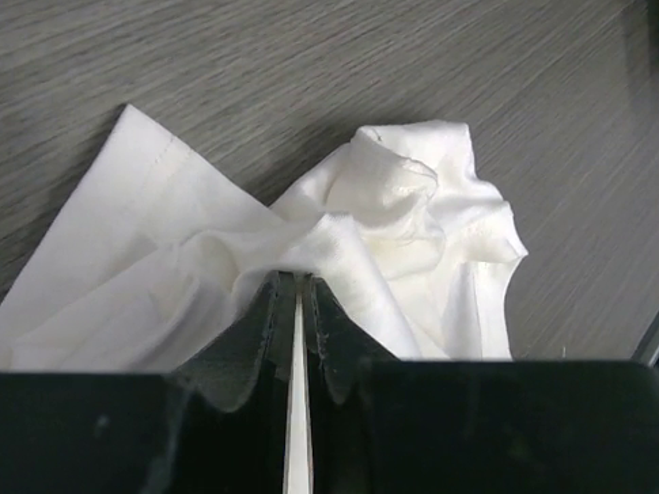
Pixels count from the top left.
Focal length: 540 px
distance camera pixel column 415, row 137

19.6 cm

Pixel column 622, row 152 and pixel column 46, row 124: which is further from the camera?

pixel column 622, row 152

Along the viewing direction, how far away is pixel column 245, row 293?

14.9 cm

Of pixel column 4, row 291 and pixel column 379, row 282, which sits deeper in the scene?

pixel column 379, row 282

Tell me the distance from the viewpoint to pixel column 639, row 179.

41.6 cm

